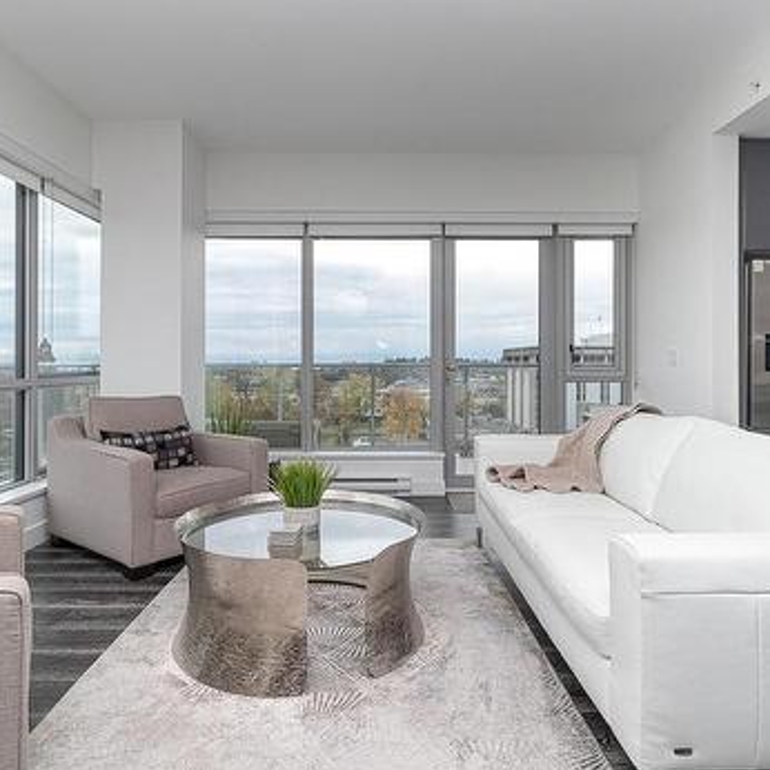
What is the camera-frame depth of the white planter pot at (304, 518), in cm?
250.6
